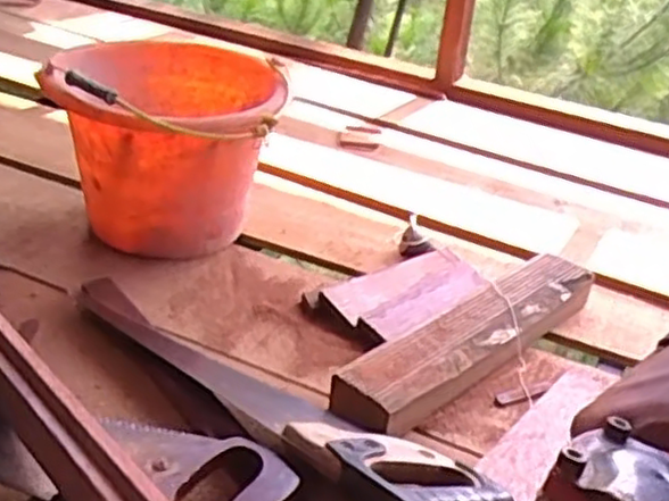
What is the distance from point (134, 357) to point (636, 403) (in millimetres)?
547

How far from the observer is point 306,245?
3.334ft

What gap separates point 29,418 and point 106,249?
402mm

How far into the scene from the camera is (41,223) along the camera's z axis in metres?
0.979

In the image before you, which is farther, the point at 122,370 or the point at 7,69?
the point at 7,69

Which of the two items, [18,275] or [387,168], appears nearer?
[18,275]

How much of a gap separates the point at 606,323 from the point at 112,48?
0.681 metres

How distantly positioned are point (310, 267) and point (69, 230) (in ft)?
0.938

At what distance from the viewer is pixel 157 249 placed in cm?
93.6

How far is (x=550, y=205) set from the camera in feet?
3.908

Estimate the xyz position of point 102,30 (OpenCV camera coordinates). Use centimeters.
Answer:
(-52.2, -49.7, 183.7)

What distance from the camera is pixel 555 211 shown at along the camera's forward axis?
3.944 feet

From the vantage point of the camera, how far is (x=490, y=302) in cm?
85.6

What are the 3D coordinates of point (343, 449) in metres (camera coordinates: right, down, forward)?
(0.006, 0.149, 0.608)

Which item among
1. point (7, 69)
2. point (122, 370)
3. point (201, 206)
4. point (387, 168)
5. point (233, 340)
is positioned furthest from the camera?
point (7, 69)

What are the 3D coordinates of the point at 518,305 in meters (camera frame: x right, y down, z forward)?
(0.197, 0.059, 0.866)

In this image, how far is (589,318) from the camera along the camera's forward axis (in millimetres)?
934

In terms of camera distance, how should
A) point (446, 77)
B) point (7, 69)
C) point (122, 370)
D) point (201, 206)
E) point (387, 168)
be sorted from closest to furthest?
point (122, 370), point (201, 206), point (387, 168), point (7, 69), point (446, 77)

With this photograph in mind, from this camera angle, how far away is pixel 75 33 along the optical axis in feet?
5.846

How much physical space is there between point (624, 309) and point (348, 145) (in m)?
0.534

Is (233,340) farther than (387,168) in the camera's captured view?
No

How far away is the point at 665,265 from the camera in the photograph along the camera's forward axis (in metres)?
1.147

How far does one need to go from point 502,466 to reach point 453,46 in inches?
44.37
